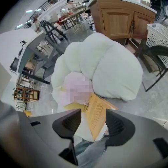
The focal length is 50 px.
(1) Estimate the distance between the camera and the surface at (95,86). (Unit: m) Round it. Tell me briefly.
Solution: Its depth is about 0.30 m.
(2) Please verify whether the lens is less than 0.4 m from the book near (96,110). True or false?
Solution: true
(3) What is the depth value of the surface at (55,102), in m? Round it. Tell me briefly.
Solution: Maybe 0.98 m.
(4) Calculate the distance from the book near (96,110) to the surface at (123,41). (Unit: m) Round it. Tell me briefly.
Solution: It's about 1.11 m.
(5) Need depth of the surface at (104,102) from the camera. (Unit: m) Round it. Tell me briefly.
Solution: Roughly 0.18 m from the viewpoint.
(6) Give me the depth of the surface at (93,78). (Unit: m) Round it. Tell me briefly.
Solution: 0.32 m or so.
